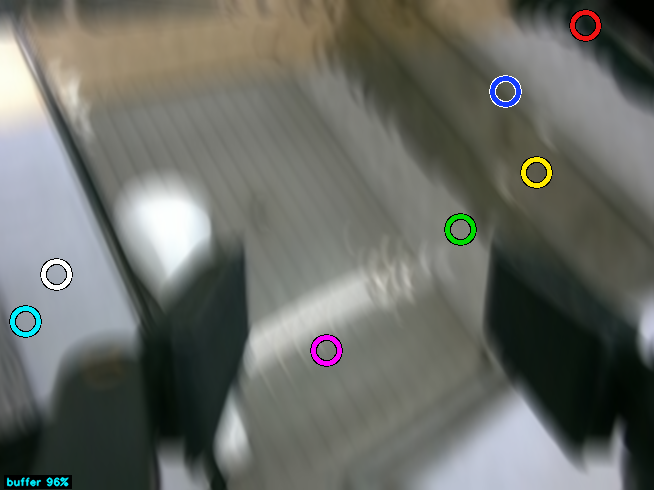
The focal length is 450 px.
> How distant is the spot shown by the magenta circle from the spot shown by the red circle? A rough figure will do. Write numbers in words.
three hundred seven millimetres
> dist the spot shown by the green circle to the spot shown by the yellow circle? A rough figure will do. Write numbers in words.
fifty-five millimetres
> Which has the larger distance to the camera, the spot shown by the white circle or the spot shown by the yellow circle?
the spot shown by the yellow circle
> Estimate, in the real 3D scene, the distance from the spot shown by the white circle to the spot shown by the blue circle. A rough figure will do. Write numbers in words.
two hundred thirty-five millimetres
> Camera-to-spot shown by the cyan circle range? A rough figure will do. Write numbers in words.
one hundred eighty-three millimetres
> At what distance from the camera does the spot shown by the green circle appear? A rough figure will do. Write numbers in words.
two hundred twenty-two millimetres
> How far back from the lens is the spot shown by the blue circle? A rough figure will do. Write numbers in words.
two hundred thirty millimetres
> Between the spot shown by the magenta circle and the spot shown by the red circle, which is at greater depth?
the spot shown by the red circle
